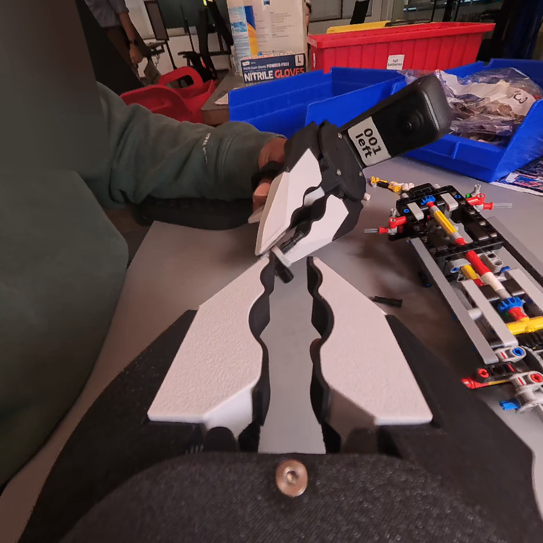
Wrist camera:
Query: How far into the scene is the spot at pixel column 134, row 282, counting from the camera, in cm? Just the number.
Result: 31.1
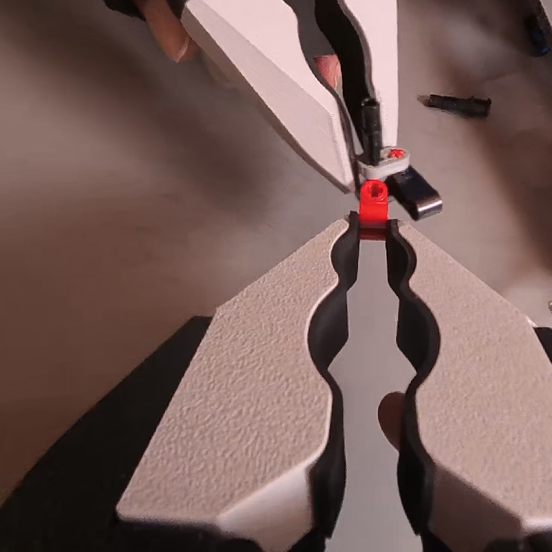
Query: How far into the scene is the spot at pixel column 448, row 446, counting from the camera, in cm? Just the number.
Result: 6.9
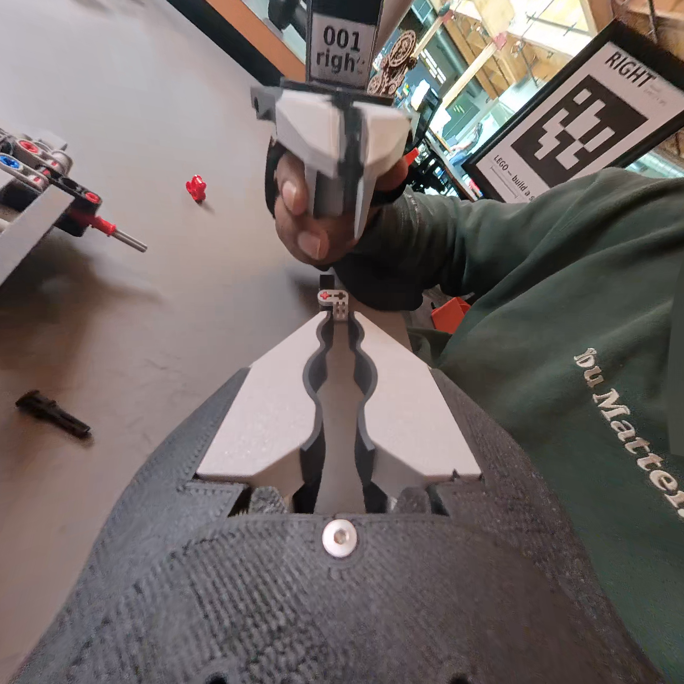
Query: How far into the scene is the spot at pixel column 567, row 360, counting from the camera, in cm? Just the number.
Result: 23.4
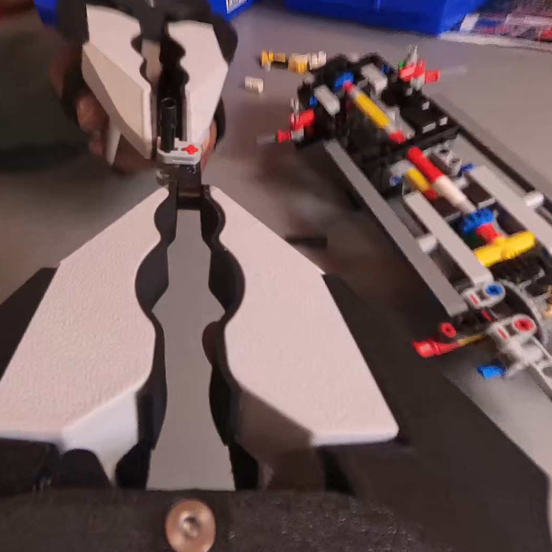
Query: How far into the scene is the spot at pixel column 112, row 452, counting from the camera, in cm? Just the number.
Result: 7.0
